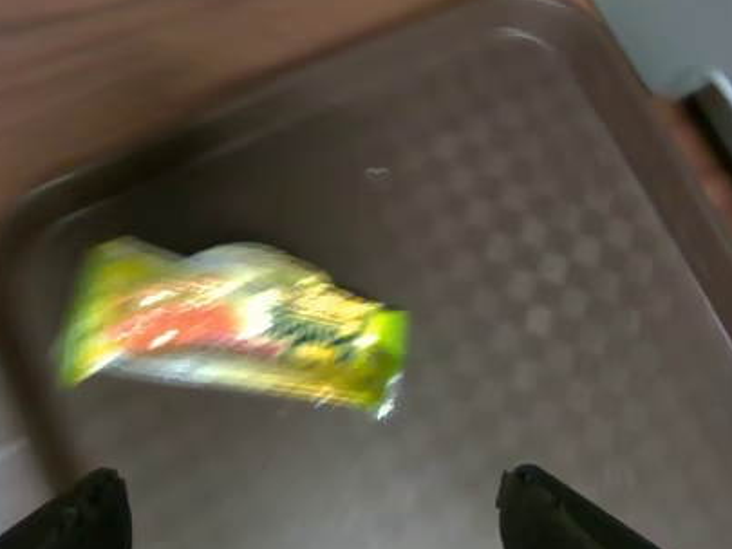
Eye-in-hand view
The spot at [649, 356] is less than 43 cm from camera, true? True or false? true
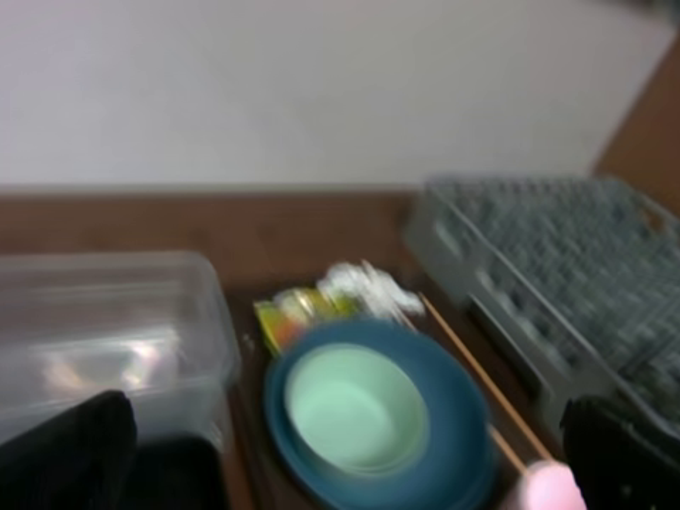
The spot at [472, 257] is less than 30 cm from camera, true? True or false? false
